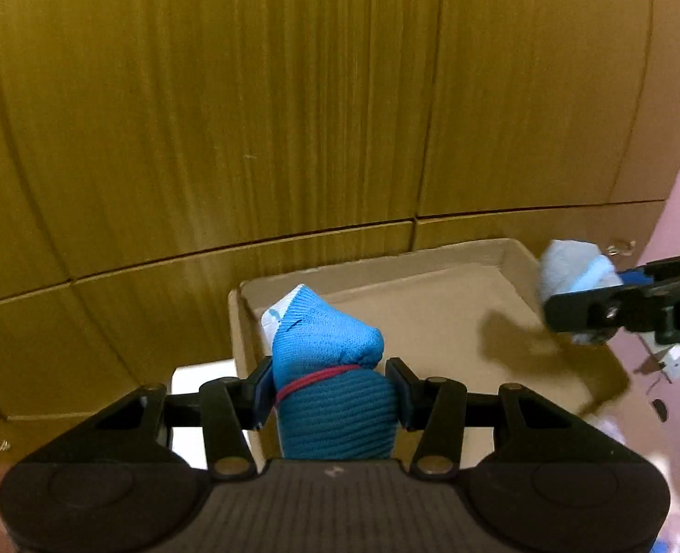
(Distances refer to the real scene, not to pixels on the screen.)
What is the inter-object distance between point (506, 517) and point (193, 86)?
0.851 feet

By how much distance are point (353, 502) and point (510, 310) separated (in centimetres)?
34.8

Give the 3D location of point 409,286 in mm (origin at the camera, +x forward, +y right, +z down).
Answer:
(370, 76, 11)

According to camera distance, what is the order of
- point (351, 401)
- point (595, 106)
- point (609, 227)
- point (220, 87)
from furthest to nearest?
point (609, 227)
point (595, 106)
point (220, 87)
point (351, 401)

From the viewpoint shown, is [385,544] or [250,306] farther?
[250,306]

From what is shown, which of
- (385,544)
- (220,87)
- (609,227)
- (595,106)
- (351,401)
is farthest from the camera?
(609,227)

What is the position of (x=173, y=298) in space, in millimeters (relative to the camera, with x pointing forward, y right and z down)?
(289, -152, 20)

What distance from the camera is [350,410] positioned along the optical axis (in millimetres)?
105

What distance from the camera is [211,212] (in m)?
0.26

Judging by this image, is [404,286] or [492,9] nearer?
[492,9]

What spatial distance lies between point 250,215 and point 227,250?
0.04 m

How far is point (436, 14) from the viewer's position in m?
0.20

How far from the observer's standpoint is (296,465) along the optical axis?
0.06m

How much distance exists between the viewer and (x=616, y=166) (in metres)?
0.38

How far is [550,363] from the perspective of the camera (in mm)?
291

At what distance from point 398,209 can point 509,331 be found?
0.557 feet

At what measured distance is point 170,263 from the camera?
0.877 feet

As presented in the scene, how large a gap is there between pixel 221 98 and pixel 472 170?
0.24 metres

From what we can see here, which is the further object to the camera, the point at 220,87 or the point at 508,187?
the point at 508,187

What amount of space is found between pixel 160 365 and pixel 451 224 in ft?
1.15

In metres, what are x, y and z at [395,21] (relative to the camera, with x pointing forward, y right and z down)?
(0.202, 0.042, -0.191)

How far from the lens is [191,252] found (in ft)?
0.88

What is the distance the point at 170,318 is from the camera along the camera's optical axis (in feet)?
0.98
